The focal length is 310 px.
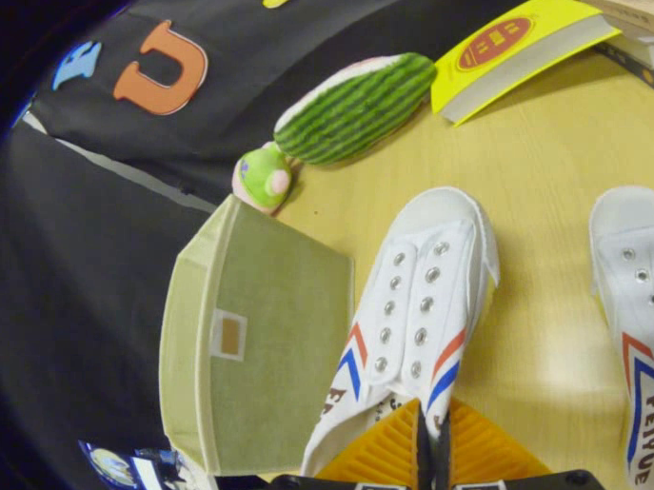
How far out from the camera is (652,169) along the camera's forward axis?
14.2 centimetres

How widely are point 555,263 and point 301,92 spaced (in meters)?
0.694

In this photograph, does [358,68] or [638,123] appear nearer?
[638,123]

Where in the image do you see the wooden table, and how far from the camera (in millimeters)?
(573, 158), 211 millimeters

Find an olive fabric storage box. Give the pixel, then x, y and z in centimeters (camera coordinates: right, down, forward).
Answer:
[253,340], at (-6.5, 8.5, 23.6)

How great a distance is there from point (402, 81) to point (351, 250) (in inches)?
11.24

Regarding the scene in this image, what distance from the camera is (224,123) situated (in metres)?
0.767

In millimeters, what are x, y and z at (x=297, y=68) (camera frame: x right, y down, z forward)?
(-113, -467, 597)

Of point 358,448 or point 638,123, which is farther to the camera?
point 638,123

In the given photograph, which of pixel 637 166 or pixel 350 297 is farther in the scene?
pixel 350 297

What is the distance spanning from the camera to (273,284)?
27.5cm

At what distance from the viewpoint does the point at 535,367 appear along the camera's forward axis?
16.2 centimetres

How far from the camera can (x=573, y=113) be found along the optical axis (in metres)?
0.230

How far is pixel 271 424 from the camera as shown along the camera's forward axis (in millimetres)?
207

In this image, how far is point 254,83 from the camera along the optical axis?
64.5 centimetres

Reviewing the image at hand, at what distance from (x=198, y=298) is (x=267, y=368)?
232 mm

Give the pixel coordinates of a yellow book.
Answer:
(512, 49)

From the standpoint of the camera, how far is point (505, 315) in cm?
20.1

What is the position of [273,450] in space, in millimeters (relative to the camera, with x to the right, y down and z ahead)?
(-62, 183, 194)

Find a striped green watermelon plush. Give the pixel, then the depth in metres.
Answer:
[354, 107], 0.392 metres

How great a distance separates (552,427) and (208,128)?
99.7 centimetres
